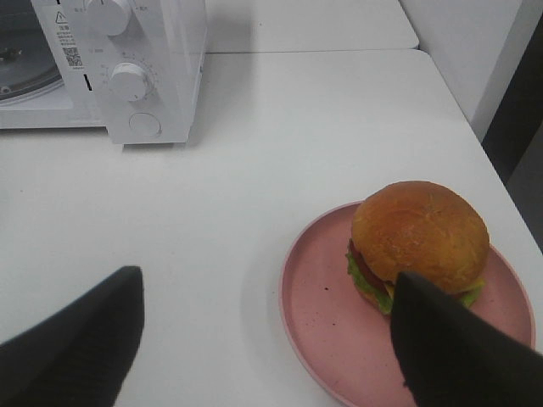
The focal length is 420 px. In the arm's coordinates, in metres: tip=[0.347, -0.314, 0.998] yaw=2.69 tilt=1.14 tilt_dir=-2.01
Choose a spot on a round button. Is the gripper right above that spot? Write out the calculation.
Round button: at (108, 16)
Going straight down, the gripper lands: below the image
Error right in the image ≈ -0.141 m
Error up in the image ≈ 0.313 m
Image right, in the arm's axes = (cos(yaw), sin(yaw)) = (cos(2.69), sin(2.69)) = (-0.900, 0.436)
Image up, in the arm's axes = (-sin(yaw), cos(yaw)) = (-0.436, -0.900)
Move = error right × image right + error up × image up = -0.141 × (-0.900, 0.436) + 0.313 × (-0.436, -0.900) = (-0.010, -0.343) m
New position = tip + move = (0.347, -0.314) + (-0.010, -0.343) = (0.337, -0.657) m
Distance to move = √((-0.010)² + (-0.343)²) = 0.343 m
Lined up (within 0.02 m)? 0.343 ≥ 0.02, so no
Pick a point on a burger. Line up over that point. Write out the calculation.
Burger: at (416, 226)
Going straight down, the gripper lands: below the image
Error right in the image ≈ 0.107 m
Error up in the image ≈ 0.131 m
Image right, in the arm's axes = (cos(yaw), sin(yaw)) = (cos(2.69), sin(2.69)) = (-0.900, 0.436)
Image up, in the arm's axes = (-sin(yaw), cos(yaw)) = (-0.436, -0.900)
Move = error right × image right + error up × image up = 0.107 × (-0.900, 0.436) + 0.131 × (-0.436, -0.900) = (-0.153, -0.071) m
New position = tip + move = (0.347, -0.314) + (-0.153, -0.071) = (0.194, -0.385) m
Distance to move = √((-0.153)² + (-0.071)²) = 0.169 m
Lined up to begin with (within 0.02 m)? 0.169 ≥ 0.02, so no
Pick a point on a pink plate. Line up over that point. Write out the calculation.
Pink plate: at (338, 334)
Going straight down, the gripper lands: below the image
Error right in the image ≈ 0.058 m
Error up in the image ≈ 0.097 m
Image right, in the arm's axes = (cos(yaw), sin(yaw)) = (cos(2.69), sin(2.69)) = (-0.900, 0.436)
Image up, in the arm's axes = (-sin(yaw), cos(yaw)) = (-0.436, -0.900)
Move = error right × image right + error up × image up = 0.058 × (-0.900, 0.436) + 0.097 × (-0.436, -0.900) = (-0.094, -0.062) m
New position = tip + move = (0.347, -0.314) + (-0.094, -0.062) = (0.253, -0.376) m
Distance to move = √((-0.094)² + (-0.062)²) = 0.113 m
Lined up to begin with (within 0.02 m)? 0.113 ≥ 0.02, so no
